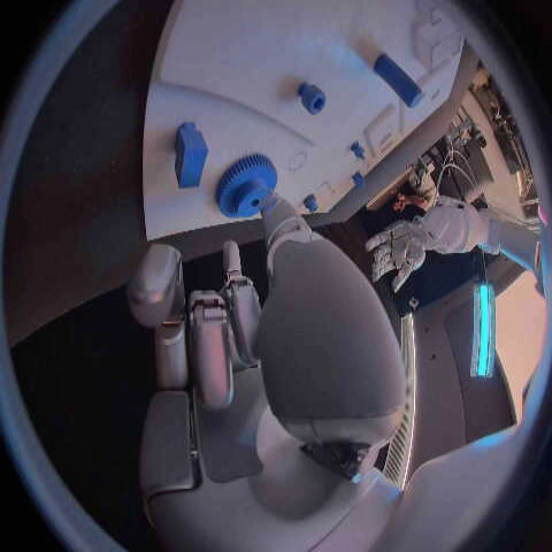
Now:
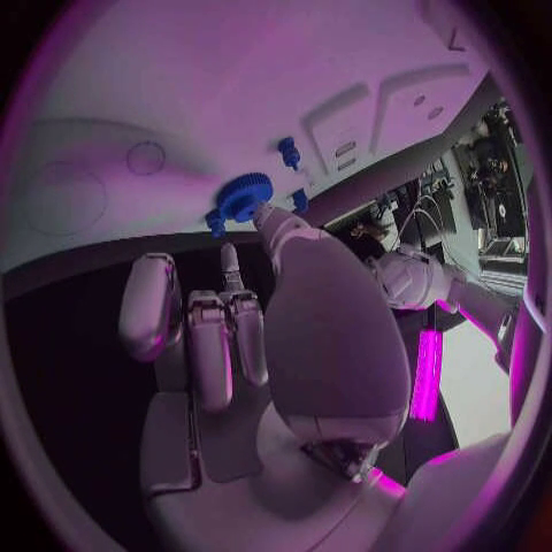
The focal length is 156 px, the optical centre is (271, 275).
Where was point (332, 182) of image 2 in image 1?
[378, 161]
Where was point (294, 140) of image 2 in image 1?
[359, 142]
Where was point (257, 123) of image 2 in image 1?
[345, 138]
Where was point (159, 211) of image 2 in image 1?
[284, 195]
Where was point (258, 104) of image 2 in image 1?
[348, 129]
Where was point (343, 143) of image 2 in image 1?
[384, 135]
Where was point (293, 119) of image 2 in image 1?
[360, 131]
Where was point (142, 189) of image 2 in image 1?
[285, 178]
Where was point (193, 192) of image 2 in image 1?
[306, 181]
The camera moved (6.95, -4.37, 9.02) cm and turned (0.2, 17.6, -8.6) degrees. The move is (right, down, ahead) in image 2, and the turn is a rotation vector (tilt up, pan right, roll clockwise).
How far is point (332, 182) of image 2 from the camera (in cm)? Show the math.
Same point in image 1: (378, 161)
Lens distortion: too large to triangulate
Depth by eye ≈ 23.0 cm
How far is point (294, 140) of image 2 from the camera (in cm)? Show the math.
Same point in image 1: (359, 142)
Lens distortion: too large to triangulate
Depth by eye ≈ 11.2 cm
